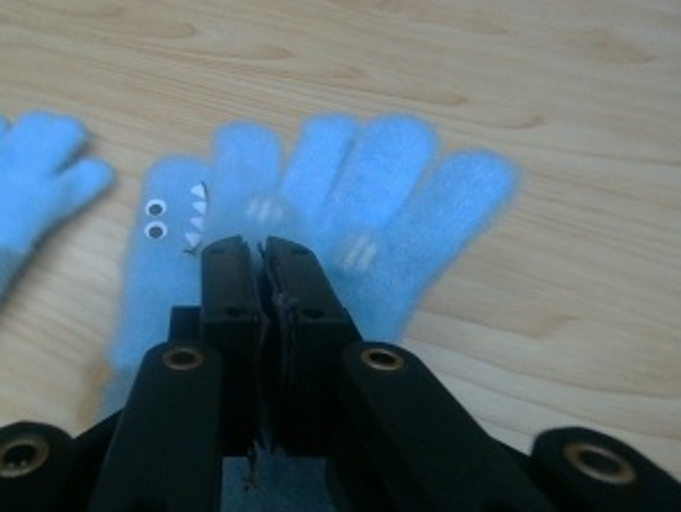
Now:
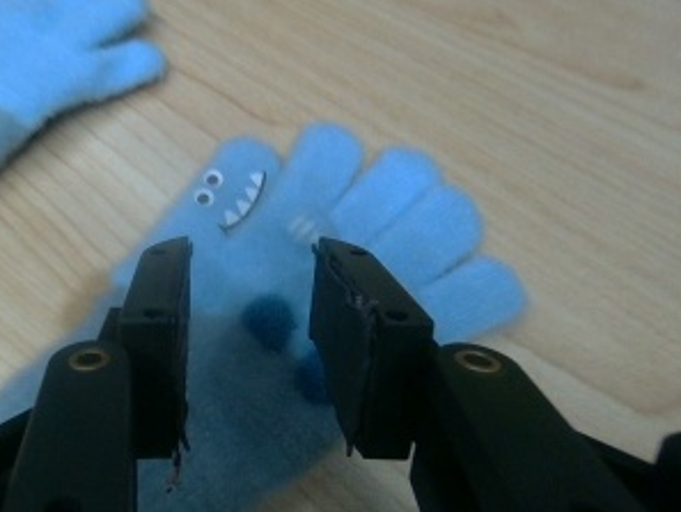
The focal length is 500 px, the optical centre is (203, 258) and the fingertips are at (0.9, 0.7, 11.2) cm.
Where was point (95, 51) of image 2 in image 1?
[55, 177]
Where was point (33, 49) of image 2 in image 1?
[4, 188]
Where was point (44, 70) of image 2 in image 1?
[19, 203]
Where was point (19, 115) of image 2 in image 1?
[12, 246]
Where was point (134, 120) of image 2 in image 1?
[101, 224]
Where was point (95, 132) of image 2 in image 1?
[73, 241]
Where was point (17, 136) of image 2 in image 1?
[15, 263]
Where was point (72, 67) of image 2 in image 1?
[41, 195]
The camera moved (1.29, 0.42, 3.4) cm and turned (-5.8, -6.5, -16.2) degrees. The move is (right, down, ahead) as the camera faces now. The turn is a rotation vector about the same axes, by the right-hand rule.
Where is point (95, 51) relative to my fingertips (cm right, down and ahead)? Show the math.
In image 1: (55, 177)
Lens distortion: small
Without the rotation = (55, 177) rotated by (5.8, 6.5, 16.2) degrees = (147, 97)
Parallax in x = 147 - 95 = 52 px
Pixels from centre = 147 - 203 = -56 px
Depth = (focal length * move right - pixels from centre * move ahead) / parallax = (500 * 1.29 - (-56) * 3.4) / 52 = (645 - (-190.4)) / 52 = 835.4 / 52 = 16.1 cm
Right of the camera = (x - centre x) * depth / focal length = (95 - 203) * 16.1 / 500 = -3.5 cm
Down from the camera = (y - centre y) * depth / focal length = (51 - 258) * 16.1 / 500 = -6.7 cm
Offset = (right, down, depth) - fingertips = (-3.5, -6.7, 16.1) - (0.9, 0.7, 11.2) = (-4.4, -7.4, 4.9) cm
Between the fingers? no
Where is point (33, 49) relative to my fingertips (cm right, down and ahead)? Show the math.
In image 1: (4, 188)
Lens distortion: small
Without the rotation = (4, 188) rotated by (5.8, 6.5, 16.2) degrees = (96, 95)
Parallax in x = 96 - 33 = 63 px
Pixels from centre = 96 - 203 = -107 px
Depth = (focal length * move right - pixels from centre * move ahead) / parallax = (500 * 1.29 - (-107) * 3.4) / 63 = (645 - (-363.8)) / 63 = 1008.8 / 63 = 16.0 cm
Right of the camera = (x - centre x) * depth / focal length = (33 - 203) * 16.0 / 500 = -5.4 cm
Down from the camera = (y - centre y) * depth / focal length = (49 - 258) * 16.0 / 500 = -6.7 cm
Offset = (right, down, depth) - fingertips = (-5.4, -6.7, 16.0) - (0.9, 0.7, 11.2) = (-6.3, -7.4, 4.8) cm
Between the fingers? no
